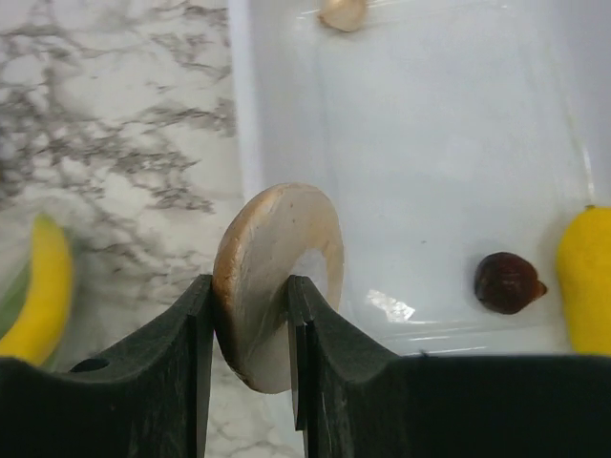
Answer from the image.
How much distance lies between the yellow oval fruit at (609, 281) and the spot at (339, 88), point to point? 280 millimetres
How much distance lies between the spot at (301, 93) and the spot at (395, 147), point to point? 109 millimetres
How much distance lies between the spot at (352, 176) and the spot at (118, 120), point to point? 257 millimetres
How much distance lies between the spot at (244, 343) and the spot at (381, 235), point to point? 276 millimetres
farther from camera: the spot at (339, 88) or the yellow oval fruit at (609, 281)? the spot at (339, 88)
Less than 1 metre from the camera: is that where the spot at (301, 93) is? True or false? true
